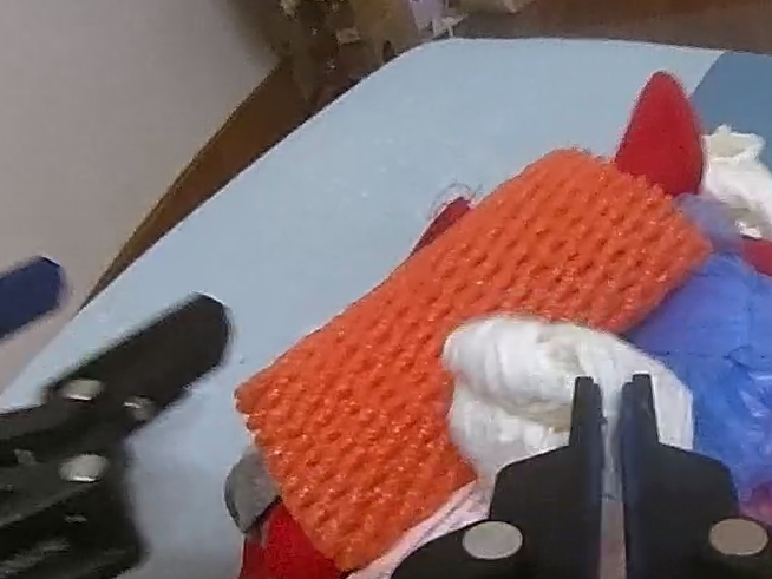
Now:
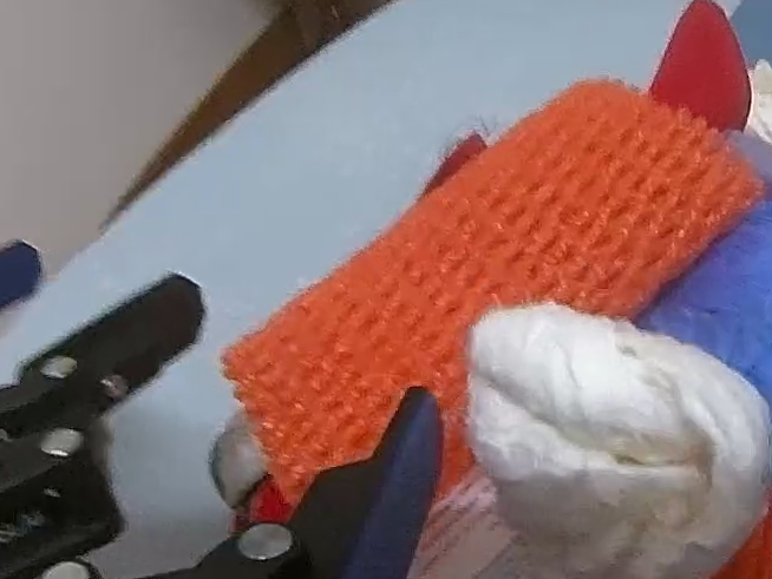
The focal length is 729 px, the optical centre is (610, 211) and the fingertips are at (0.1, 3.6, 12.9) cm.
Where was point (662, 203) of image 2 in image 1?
[621, 262]
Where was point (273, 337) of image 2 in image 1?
[280, 376]
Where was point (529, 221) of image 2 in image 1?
[506, 277]
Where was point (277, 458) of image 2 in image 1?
[286, 481]
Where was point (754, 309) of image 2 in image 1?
[702, 351]
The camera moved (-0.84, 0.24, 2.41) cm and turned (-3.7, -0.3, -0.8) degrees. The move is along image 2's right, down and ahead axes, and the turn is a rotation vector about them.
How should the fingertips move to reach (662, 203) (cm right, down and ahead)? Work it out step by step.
Match in image 1: (621, 262)
Lens distortion: small
Corrected for the turn = (621, 262) rotated by (3.7, 0.3, 0.8) degrees = (624, 215)
Shift in x = 624 − 662 = -38 px
Pixels from centre = 624 − 610 = 14 px
Depth = (focal length × move right − pixels from centre × move ahead) ÷ shift = (729 × (-0.84) − 14 × 2.41) ÷ (-38) = (-612.36 − 33.74) ÷ (-38) = -646.1 ÷ (-38) = 17.0 cm
Right of the camera = (x − centre x) × depth ÷ focal length = (662 − 610) × 17.0 ÷ 729 = 1.2 cm
Down from the camera = (y − centre y) × depth ÷ focal length = (203 − 211) × 17.0 ÷ 729 = -0.2 cm
From the fingertips = (right, down, depth) − fingertips = (1.2, -0.2, 17.0) − (0.1, 3.6, 12.9) = (1.1, -3.8, 4.1) cm
If I closed now, would that point be between the fingertips? no
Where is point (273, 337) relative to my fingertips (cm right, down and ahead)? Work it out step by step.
Match in image 1: (280, 376)
Lens distortion: too large to triangulate
Estimated depth ≈ 16.6 cm
Right of the camera ≈ -8.4 cm
Down from the camera ≈ 3.1 cm
From the fingertips = (right, down, depth) − fingertips = (-8.4, 3.1, 16.6) − (0.1, 3.6, 12.9) = (-8.5, -0.5, 3.7) cm
If I closed now, would that point be between the fingertips? no
